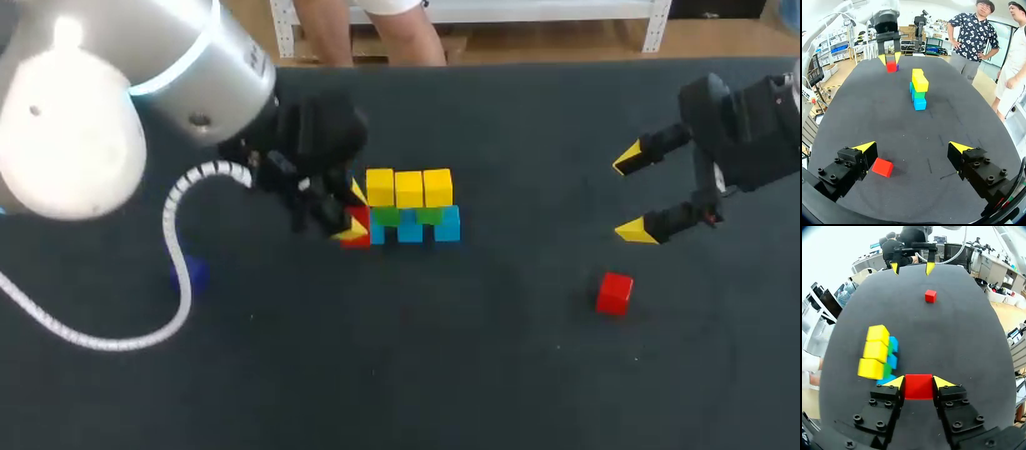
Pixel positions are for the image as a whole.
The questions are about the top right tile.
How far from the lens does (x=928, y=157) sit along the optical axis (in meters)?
0.201

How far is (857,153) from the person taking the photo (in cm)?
6.8

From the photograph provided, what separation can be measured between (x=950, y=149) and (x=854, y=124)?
0.258 metres

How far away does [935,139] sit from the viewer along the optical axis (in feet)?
0.766

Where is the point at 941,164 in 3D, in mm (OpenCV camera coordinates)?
(59, 116, 190)

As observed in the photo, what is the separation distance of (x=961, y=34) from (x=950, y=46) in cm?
374.5

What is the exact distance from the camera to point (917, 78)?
0.256m

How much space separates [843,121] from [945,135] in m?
0.300

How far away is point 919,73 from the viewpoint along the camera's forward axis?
0.928 feet

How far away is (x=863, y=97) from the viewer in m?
0.328

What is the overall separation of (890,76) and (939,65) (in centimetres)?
35.8

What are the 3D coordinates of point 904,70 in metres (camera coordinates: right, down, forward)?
(-0.052, -0.221, 0.496)

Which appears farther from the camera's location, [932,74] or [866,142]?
[932,74]

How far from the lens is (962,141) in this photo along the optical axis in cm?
23.0

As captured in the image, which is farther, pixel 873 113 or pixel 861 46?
pixel 861 46

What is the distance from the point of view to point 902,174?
17.1 centimetres

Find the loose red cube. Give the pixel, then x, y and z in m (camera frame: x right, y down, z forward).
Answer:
(883, 167), at (-0.056, 0.101, 0.153)

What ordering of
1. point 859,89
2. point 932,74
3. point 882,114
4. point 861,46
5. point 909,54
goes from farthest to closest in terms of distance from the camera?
point 909,54 → point 861,46 → point 932,74 → point 859,89 → point 882,114
